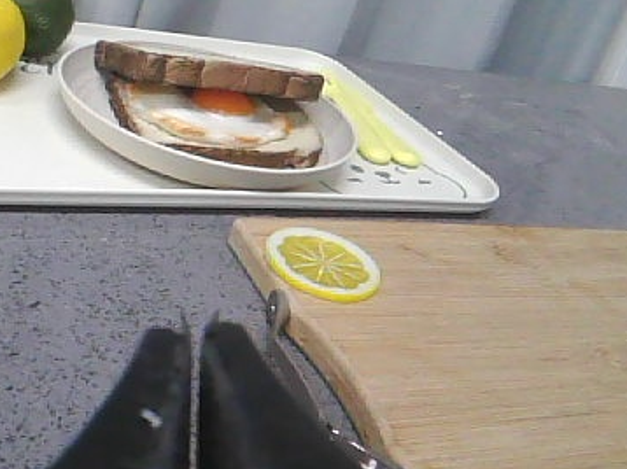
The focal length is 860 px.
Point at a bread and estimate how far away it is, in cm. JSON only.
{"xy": [174, 67], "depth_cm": 51.0}
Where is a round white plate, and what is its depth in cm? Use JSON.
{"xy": [239, 175], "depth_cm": 47.6}
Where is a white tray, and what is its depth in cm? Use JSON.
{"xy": [2, 146], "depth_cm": 48.7}
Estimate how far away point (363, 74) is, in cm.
78.7
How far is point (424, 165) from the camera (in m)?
0.608
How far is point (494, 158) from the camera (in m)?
0.662
